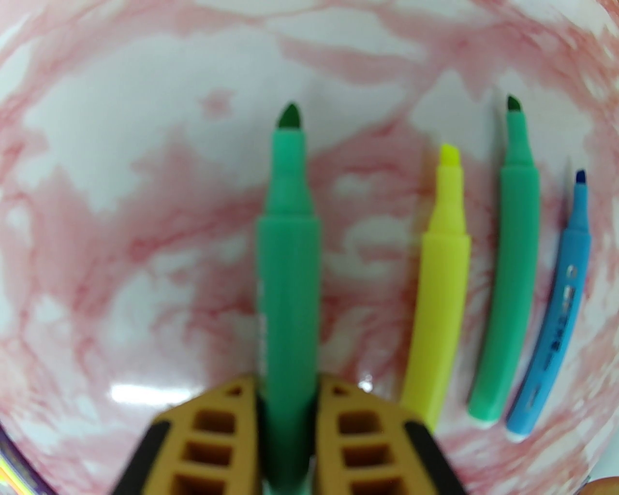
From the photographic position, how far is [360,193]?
0.090 meters

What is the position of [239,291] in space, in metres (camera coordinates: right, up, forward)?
(-0.014, -0.017, 0.091)

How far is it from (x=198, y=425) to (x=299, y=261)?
48 mm

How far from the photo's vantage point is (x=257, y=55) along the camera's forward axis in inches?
3.36

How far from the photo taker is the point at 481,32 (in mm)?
87

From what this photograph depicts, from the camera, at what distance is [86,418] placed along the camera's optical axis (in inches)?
3.68

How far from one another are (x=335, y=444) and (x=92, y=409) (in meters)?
0.098

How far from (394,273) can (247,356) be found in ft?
0.167

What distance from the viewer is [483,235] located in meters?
0.093

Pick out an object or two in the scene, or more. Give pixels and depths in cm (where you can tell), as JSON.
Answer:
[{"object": "blue pen", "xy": [555, 338]}, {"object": "yellow pen", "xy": [442, 290], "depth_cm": 8.2}, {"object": "green pen", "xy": [287, 270], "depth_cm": 6.9}]

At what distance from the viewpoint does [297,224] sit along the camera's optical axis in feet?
0.227

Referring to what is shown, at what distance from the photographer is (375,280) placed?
9.3 centimetres

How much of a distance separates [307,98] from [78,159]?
0.075m

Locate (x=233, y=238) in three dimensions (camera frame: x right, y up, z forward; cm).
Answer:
(-1.6, -0.1, 9.0)

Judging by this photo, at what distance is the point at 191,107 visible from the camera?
0.282 ft
